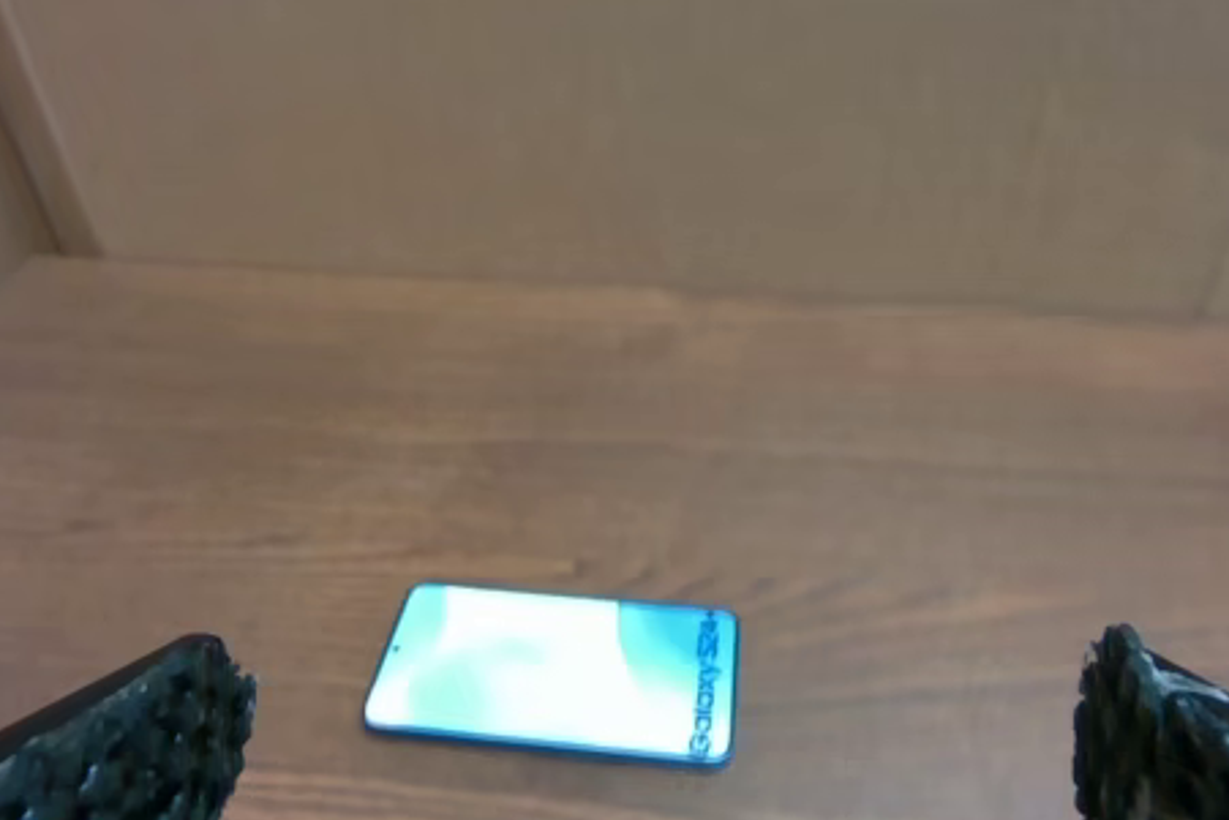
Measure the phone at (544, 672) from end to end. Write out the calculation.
Physical size ≈ 15.7 cm
Opposite edges: (383, 658), (734, 689)
Size in pixels = sqrt((734 - 383)^2 + (689 - 658)^2) = 352 px
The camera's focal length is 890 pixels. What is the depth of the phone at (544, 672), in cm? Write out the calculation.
Depth = focal length * physical size / size in pixels = 890 * 15.7 / 352 = 39.7 cm
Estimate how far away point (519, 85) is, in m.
0.56
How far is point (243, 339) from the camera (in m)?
0.60
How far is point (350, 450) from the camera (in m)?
0.51
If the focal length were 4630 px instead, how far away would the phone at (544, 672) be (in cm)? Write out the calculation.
Depth = focal length * physical size / size in pixels = 4630 * 15.7 / 352 = 206.5 cm
